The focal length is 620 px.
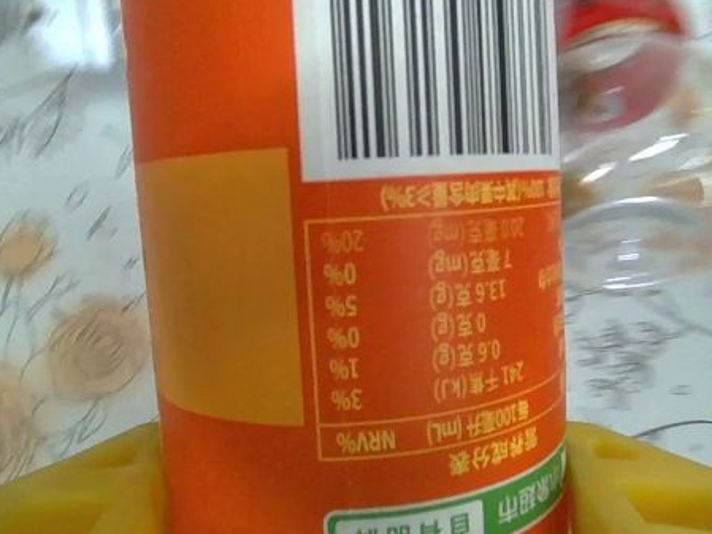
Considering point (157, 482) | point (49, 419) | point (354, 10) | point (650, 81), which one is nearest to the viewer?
point (354, 10)

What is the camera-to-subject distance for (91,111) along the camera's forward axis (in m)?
0.201

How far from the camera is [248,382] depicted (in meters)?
0.064

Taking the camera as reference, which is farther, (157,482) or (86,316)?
(86,316)

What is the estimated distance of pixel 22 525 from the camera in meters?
0.073

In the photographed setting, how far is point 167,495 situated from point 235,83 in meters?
0.052

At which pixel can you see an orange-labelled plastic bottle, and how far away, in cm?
(351, 247), 6.0 cm

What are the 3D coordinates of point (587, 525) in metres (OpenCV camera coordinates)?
(0.028, 0.031, 0.077)

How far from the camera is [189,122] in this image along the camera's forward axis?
6.3 centimetres

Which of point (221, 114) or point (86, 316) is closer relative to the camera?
point (221, 114)

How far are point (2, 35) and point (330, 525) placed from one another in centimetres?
20.8

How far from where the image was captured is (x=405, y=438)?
0.205 feet

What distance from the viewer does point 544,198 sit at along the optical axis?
70 millimetres

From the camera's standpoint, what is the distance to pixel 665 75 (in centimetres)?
20.5

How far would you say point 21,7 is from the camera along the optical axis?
16.2 cm

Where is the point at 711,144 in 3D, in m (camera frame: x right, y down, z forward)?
(0.151, -0.052, 0.258)
